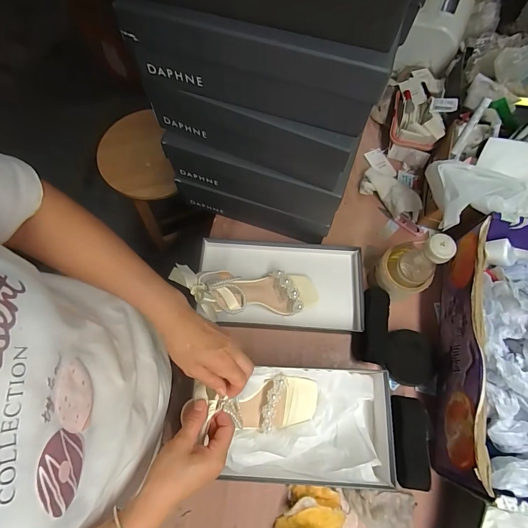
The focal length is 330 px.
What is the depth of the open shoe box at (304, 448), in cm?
51.3
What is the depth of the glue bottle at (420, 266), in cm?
54.0
